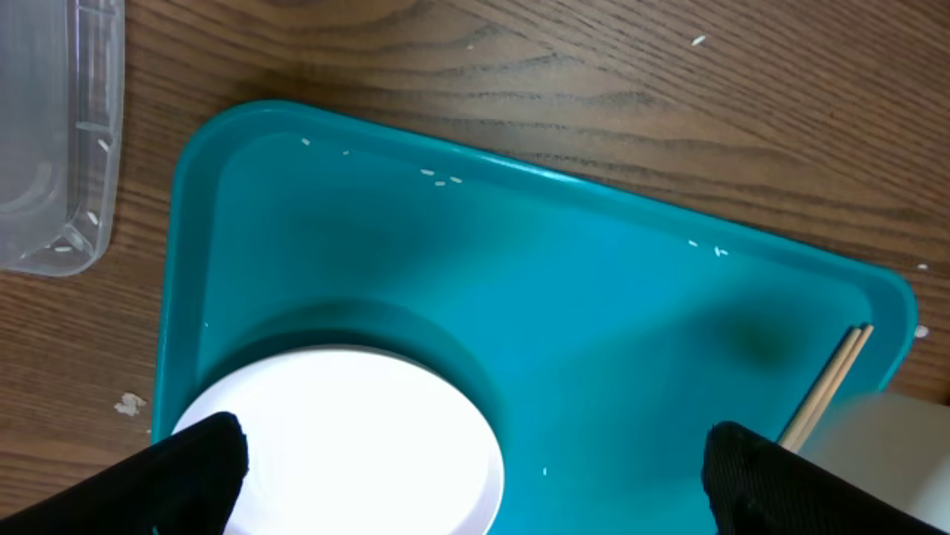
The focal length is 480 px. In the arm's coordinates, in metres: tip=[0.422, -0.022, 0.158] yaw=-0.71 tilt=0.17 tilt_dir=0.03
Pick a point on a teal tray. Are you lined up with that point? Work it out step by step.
Teal tray: at (628, 321)
Going straight down, the gripper lands at: (435, 229)
Gap right in the image ≈ 0.109 m
Gap up in the image ≈ -0.056 m
Image right, in the arm's axes = (cos(yaw), sin(yaw)) = (cos(-0.71), sin(-0.71)) = (0.758, -0.652)
Image up, in the arm's axes = (-sin(yaw), cos(yaw)) = (0.652, 0.758)
Move = gap right × image right + gap up × image up = 0.109 × (0.758, -0.652) + (-0.056) × (0.652, 0.758) = (0.046, -0.114) m
Goal = tip + move = (0.422, -0.022) + (0.046, -0.114) = (0.468, -0.136) m
Length of the move = √(0.046² + (-0.114)²) = 0.123 m
Lined up (within 0.02 m)? 0.123 ≥ 0.02, so no
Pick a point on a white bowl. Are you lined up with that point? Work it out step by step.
White bowl: at (374, 452)
Going straight down, the gripper lands at: (435, 229)
Gap right in the image ≈ -0.039 m
Gap up in the image ≈ -0.135 m
Image right, in the arm's axes = (cos(yaw), sin(yaw)) = (cos(-0.71), sin(-0.71)) = (0.758, -0.652)
Image up, in the arm's axes = (-sin(yaw), cos(yaw)) = (0.652, 0.758)
Move = gap right × image right + gap up × image up = -0.039 × (0.758, -0.652) + (-0.135) × (0.652, 0.758) = (-0.118, -0.077) m
Goal = tip + move = (0.422, -0.022) + (-0.118, -0.077) = (0.304, -0.099) m
Length of the move = √((-0.118)² + (-0.077)²) = 0.141 m
Lined up (within 0.02 m)? 0.141 ≥ 0.02, so no
